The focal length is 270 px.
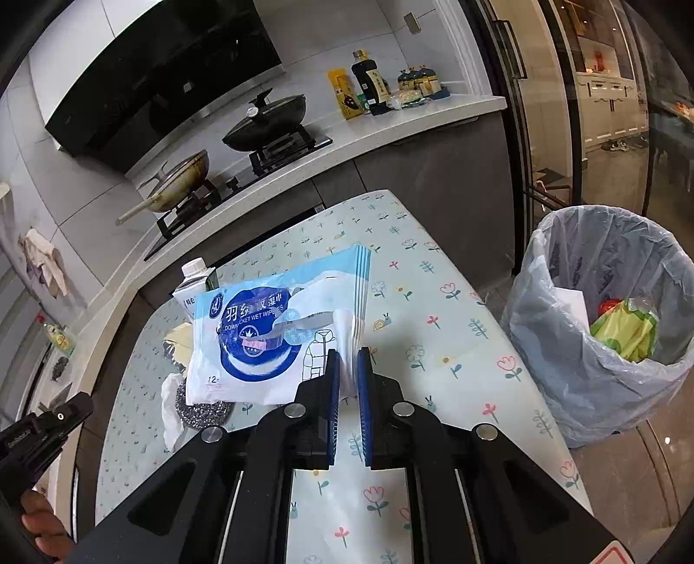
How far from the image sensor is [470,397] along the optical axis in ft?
0.563

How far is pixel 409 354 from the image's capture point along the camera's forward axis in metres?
0.220

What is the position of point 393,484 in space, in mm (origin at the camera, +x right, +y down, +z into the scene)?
(31, 133, 149)

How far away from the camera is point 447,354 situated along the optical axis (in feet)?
0.671

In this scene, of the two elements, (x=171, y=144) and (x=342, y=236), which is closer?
(x=342, y=236)

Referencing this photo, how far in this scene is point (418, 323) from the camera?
0.782ft

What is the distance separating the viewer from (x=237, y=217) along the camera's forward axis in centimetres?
65.6

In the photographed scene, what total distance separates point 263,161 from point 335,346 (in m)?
0.895

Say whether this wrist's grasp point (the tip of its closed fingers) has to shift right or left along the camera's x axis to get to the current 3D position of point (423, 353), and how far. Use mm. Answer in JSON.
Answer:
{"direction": "right", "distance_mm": 61}

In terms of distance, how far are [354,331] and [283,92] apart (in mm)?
1205

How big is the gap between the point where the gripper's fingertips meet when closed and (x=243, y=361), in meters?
0.063

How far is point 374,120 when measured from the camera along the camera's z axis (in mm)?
742

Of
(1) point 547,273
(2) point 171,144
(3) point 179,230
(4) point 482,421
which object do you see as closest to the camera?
(4) point 482,421

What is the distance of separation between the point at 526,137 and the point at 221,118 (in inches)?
47.77

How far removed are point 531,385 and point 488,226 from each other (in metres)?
0.844

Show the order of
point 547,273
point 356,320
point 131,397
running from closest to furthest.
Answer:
point 356,320
point 547,273
point 131,397

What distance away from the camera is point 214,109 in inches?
33.30

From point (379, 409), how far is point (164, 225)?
107.0cm

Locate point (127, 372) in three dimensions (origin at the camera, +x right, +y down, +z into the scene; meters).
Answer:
(-0.505, 0.184, 0.439)

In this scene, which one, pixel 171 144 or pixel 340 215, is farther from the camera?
pixel 171 144

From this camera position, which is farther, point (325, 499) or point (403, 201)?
point (403, 201)

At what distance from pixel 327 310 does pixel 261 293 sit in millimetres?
47

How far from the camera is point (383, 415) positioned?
79 mm

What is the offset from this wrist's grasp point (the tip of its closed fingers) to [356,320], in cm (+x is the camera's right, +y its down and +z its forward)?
(0.3, -2.2, 0.3)

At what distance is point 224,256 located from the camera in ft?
2.387

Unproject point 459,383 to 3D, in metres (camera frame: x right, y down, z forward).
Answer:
(0.083, 0.069, 0.183)

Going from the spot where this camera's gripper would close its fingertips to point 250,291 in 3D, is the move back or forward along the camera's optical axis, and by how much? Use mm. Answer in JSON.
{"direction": "forward", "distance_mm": 32}
